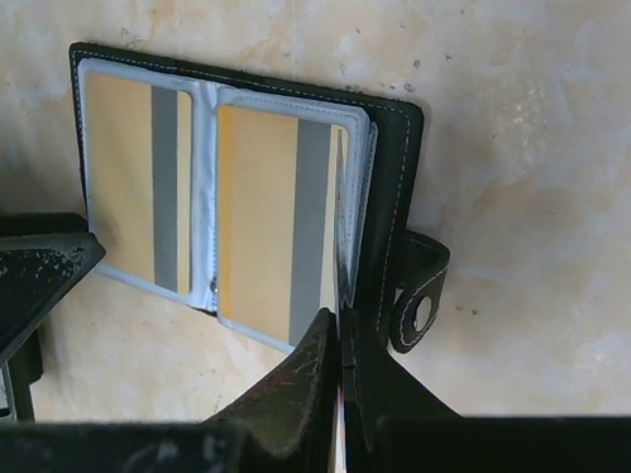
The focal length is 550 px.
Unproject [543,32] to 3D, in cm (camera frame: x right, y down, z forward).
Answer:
(6.2, -5.6, 14.5)

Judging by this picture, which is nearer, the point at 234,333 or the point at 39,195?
the point at 234,333

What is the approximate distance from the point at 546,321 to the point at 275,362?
0.116 metres

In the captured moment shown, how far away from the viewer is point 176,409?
281 mm

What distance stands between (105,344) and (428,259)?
0.649 ft

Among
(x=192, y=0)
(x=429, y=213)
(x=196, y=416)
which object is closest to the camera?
(x=429, y=213)

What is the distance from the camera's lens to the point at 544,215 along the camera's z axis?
0.159m

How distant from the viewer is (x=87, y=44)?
9.15 inches

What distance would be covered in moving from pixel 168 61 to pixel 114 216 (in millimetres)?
73

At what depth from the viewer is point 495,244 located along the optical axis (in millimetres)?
169

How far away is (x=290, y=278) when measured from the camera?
0.664 ft

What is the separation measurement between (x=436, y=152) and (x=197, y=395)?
0.171 metres

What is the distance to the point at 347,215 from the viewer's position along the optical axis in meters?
0.178

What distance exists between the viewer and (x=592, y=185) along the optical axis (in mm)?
149

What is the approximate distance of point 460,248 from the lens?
0.176m

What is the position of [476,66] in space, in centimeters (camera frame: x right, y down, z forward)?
(4.7, -5.0, 15.7)

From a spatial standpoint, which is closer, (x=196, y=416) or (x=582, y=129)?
(x=582, y=129)

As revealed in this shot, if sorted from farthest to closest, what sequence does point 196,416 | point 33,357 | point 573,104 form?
point 33,357, point 196,416, point 573,104

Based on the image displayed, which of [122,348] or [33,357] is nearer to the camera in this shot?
[122,348]

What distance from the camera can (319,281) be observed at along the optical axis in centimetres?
19.5

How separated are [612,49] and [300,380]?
118 millimetres

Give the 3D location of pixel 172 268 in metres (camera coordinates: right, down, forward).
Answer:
(-0.060, 0.014, 0.237)

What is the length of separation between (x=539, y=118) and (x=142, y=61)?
151 millimetres
